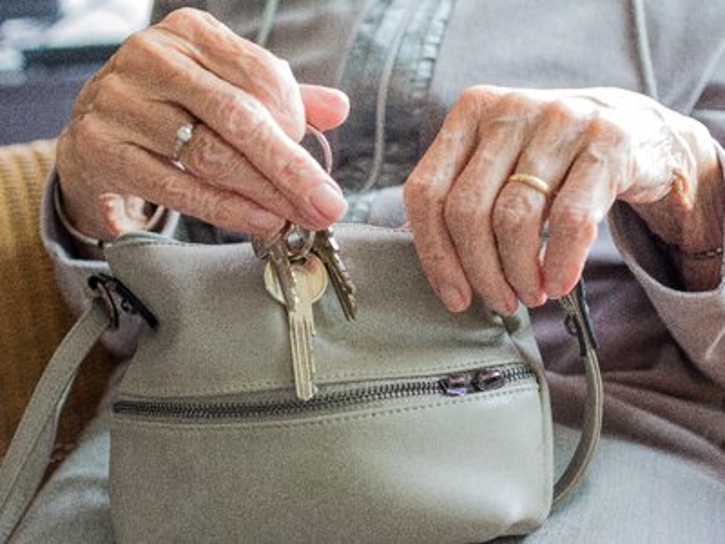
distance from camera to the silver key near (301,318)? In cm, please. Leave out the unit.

64.0

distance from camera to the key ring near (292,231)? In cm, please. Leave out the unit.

65.1

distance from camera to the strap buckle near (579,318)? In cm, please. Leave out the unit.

66.6

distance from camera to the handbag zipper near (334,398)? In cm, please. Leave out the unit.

63.4

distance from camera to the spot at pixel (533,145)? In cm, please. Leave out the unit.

63.1

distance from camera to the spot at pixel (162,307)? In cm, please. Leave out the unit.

65.6

